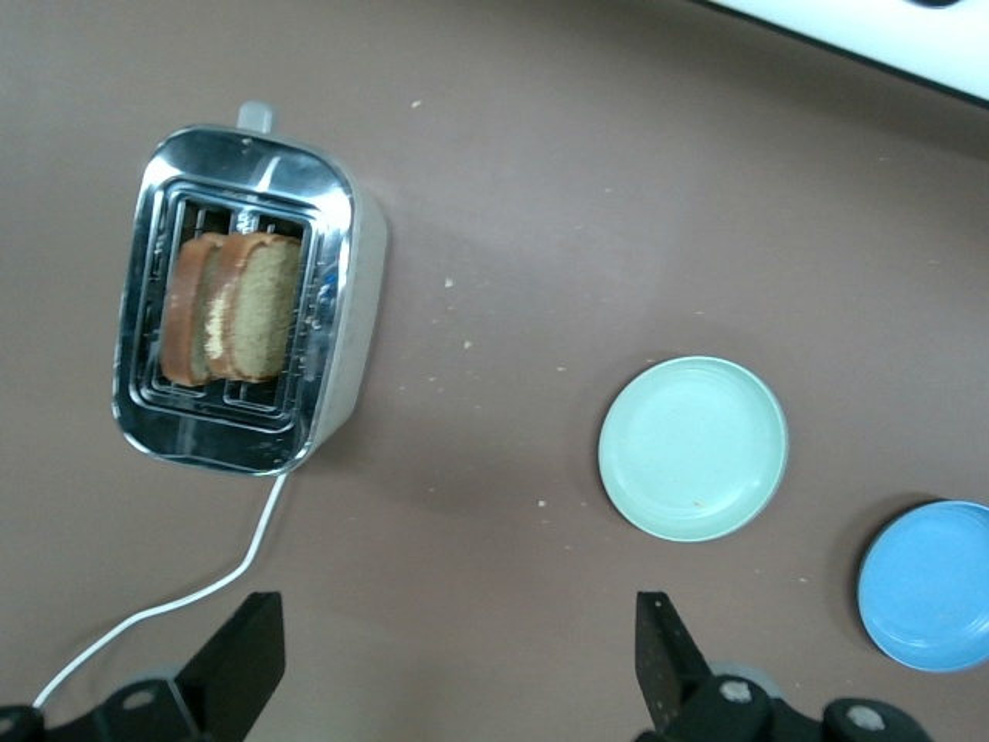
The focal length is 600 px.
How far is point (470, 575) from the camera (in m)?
0.652
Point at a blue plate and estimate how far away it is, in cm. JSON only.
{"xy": [924, 571], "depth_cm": 67.0}
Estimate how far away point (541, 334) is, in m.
0.622
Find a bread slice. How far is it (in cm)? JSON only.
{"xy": [252, 292], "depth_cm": 40.5}
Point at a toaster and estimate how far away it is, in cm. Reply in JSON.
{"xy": [214, 178], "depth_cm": 41.4}
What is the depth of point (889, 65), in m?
0.601
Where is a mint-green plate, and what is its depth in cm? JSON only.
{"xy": [691, 449], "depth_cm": 63.7}
